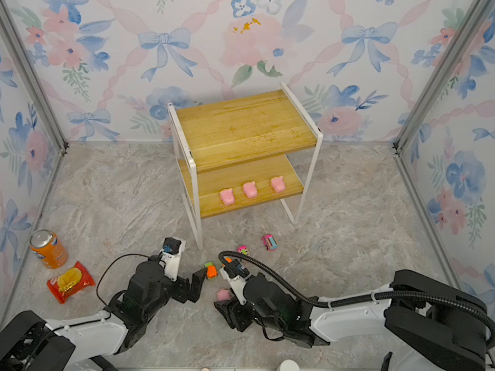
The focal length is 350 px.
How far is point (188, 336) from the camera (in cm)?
84.0
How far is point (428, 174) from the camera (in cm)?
110.9
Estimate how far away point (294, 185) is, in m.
0.918
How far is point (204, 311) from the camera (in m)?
0.872
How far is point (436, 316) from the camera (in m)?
0.491
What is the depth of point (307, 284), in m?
0.917
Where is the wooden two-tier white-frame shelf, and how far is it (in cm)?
(233, 154), 74.9 cm
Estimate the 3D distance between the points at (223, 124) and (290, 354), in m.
0.549
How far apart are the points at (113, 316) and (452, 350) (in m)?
0.523
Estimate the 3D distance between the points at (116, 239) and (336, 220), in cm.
63.5
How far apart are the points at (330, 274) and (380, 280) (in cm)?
12.6
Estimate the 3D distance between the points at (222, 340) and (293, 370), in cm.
18.2
